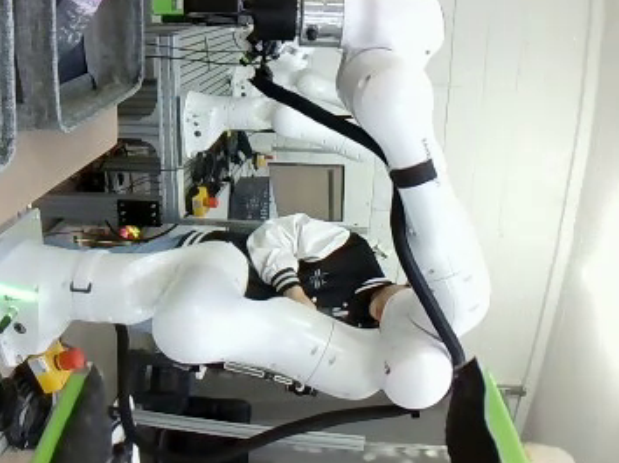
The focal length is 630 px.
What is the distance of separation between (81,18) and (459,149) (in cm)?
293.8

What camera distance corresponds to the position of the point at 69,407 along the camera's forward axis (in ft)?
0.400

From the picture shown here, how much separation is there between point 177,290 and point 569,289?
3.152 metres

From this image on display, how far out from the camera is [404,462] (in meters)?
3.591

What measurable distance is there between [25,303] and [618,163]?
2.817 metres

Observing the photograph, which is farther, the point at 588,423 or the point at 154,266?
the point at 588,423

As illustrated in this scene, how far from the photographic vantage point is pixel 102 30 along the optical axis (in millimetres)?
892

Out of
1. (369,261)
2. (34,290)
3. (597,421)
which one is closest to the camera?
(34,290)

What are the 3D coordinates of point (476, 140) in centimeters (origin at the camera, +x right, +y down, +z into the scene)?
(92.4, -49.2, 339.3)

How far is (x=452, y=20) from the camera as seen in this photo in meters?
3.166

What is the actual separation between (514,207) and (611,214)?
2.164 feet

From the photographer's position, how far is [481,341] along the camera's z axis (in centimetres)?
389.3

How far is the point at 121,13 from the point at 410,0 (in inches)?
17.27

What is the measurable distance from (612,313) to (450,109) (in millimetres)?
1370

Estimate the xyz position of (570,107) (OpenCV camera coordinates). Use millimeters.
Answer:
(1446, -666, 3250)

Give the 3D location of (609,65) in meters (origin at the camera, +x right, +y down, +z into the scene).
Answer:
(1.560, -0.835, 2.952)

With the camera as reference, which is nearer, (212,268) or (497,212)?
(212,268)

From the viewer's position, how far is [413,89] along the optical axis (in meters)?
0.695

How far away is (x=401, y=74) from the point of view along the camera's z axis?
0.697 metres

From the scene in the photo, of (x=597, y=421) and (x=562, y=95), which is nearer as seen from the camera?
(x=597, y=421)

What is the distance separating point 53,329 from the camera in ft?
3.099

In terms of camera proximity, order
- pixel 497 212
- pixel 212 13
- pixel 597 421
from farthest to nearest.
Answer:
pixel 497 212, pixel 597 421, pixel 212 13

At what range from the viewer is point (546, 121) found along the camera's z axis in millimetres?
3299
